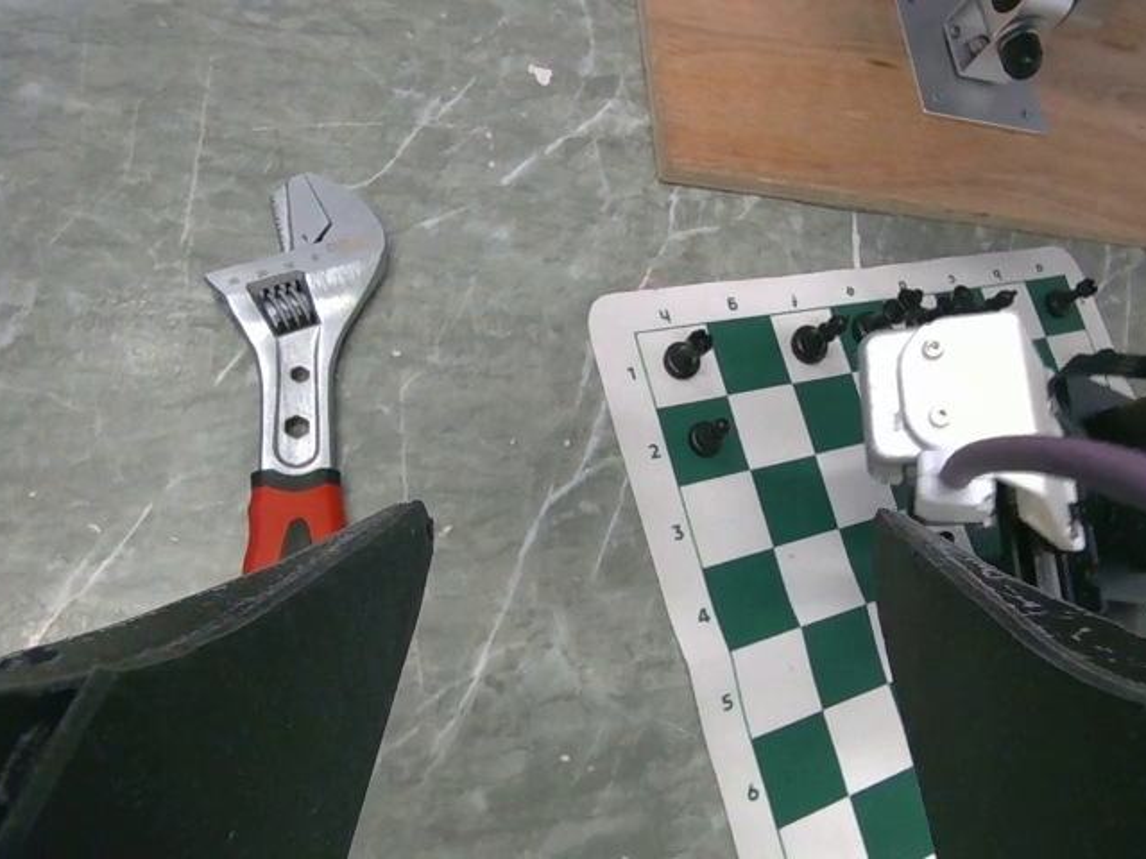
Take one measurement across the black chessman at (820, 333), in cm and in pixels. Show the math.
Actual span ≈ 3.0 cm
Edge pixels: (797, 357), (839, 315)
Span in the image = √((839 − 797)² + (357 − 315)²) = 59 px
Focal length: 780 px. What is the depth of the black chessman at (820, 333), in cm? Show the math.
Depth = focal length × actual span / span in the image = 780 × 3.0 / 59 = 39.7 cm
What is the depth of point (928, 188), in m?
0.44
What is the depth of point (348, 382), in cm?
30.6
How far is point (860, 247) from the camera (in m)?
0.43
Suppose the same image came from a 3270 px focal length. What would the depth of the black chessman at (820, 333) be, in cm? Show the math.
Depth = focal length × actual span / span in the image = 3270 × 3.0 / 59 = 166.3 cm
